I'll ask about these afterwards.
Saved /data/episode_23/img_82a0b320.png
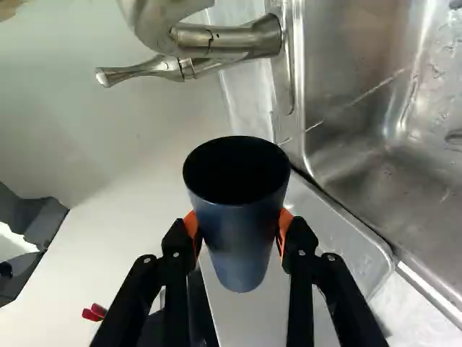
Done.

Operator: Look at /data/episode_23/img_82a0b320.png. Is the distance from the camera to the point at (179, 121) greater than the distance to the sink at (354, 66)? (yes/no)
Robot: yes
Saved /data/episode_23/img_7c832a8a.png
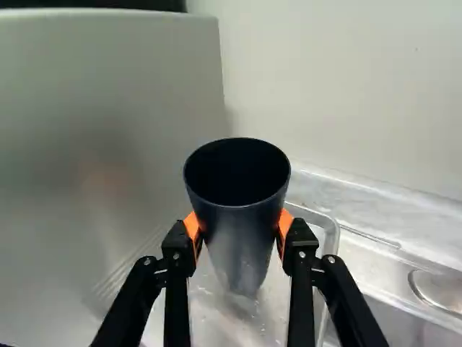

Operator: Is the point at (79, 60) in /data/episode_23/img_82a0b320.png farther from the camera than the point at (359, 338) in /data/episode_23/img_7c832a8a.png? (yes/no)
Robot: yes
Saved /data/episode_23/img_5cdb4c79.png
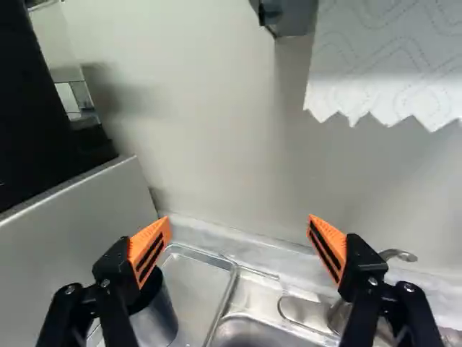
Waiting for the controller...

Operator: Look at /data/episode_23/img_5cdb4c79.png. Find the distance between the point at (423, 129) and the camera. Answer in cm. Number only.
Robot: 25.3
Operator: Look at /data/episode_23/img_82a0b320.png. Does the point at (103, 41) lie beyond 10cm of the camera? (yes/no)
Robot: yes
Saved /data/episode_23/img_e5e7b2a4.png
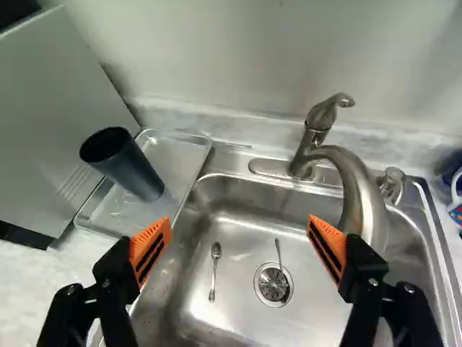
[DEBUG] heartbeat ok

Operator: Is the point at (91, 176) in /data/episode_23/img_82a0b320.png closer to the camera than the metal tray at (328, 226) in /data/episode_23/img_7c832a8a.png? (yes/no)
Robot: no
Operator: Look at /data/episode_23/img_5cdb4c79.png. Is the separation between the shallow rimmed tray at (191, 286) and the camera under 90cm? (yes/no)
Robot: yes
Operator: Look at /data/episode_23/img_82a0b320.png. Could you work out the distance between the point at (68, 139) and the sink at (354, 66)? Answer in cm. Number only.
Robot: 54.0
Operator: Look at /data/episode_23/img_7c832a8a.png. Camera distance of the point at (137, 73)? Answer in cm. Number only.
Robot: 15.9
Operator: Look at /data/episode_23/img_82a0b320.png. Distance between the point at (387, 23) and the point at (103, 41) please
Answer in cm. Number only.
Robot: 46.4
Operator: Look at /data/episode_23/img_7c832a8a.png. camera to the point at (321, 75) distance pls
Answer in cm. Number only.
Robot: 26.3
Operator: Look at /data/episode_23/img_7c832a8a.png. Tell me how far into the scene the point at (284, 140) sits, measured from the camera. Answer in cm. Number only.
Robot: 35.5
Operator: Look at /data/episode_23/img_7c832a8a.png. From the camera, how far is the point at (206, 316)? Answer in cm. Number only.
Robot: 23.7
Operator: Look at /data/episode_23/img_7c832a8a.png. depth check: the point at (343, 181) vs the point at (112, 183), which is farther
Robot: point at (343, 181)
